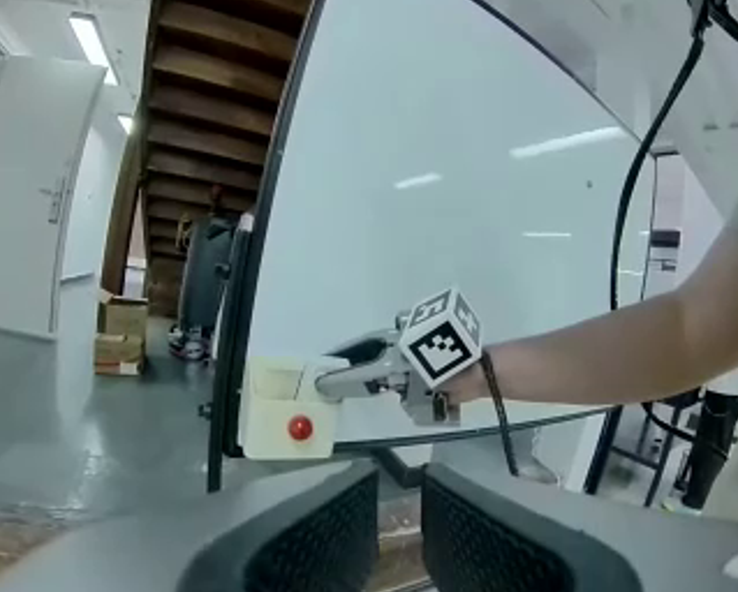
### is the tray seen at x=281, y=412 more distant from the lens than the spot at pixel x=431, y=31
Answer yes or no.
No

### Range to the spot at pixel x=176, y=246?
280.6 cm

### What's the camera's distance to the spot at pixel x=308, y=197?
48.9 cm

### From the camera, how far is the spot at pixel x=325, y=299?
51.9 cm

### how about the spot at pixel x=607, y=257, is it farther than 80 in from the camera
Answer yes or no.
No

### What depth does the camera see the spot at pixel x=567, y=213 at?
74.9 cm

